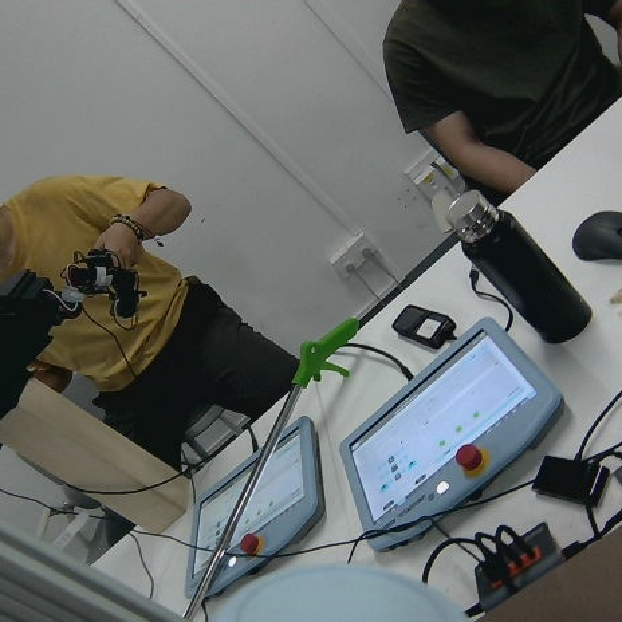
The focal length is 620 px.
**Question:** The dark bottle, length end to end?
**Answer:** ~0.238 meters

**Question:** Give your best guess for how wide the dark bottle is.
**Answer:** ~0.072 meters

